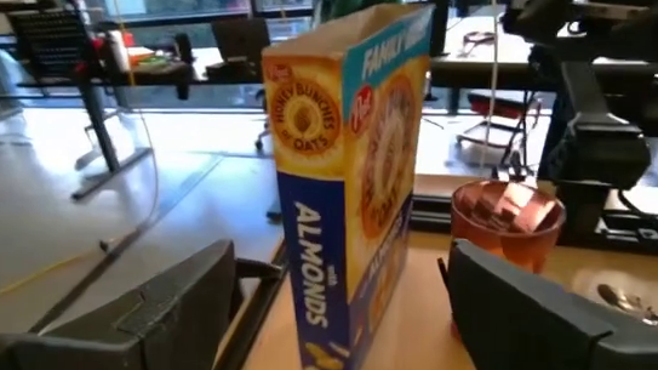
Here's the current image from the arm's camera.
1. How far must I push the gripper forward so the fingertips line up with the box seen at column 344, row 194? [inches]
5.6
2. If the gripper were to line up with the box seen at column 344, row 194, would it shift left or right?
right
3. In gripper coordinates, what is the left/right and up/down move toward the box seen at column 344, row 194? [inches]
right 0.7 and down 1.5
